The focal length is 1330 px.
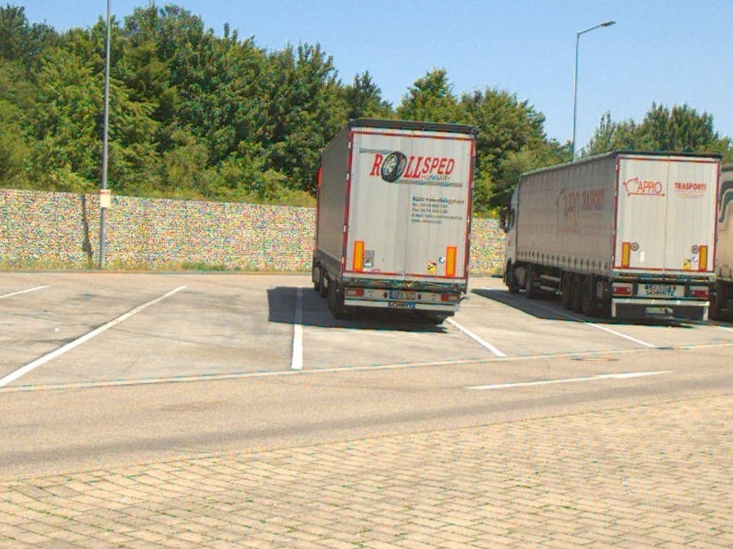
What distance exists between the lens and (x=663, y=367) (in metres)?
20.2

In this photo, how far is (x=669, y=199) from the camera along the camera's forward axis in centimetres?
3233

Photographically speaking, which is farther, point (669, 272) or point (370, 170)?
point (669, 272)

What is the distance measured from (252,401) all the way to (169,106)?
42396mm

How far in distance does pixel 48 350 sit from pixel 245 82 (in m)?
39.8

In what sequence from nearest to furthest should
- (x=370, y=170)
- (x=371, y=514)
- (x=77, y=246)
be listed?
(x=371, y=514) → (x=370, y=170) → (x=77, y=246)

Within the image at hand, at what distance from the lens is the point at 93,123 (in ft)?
167

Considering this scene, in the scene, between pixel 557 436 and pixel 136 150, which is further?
pixel 136 150

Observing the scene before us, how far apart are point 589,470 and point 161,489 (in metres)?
2.98

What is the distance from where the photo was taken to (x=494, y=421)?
451 inches

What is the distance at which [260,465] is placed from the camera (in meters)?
8.84

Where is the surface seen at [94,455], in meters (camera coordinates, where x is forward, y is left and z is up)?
(9.91, 2.03, -1.29)

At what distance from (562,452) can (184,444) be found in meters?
2.94

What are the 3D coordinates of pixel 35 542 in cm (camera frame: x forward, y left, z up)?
(637, 159, -123)

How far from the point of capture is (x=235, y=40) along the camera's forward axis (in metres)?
61.3

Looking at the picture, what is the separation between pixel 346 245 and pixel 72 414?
13885mm

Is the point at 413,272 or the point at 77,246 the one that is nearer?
the point at 413,272

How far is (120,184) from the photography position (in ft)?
169

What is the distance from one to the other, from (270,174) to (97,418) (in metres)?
45.4

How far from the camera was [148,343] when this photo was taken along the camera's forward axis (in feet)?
71.1

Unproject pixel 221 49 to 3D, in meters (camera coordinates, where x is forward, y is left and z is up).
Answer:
(57.62, 6.30, 9.29)

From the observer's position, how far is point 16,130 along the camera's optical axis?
1890 inches

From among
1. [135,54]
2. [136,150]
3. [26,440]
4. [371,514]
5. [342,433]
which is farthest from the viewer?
[135,54]
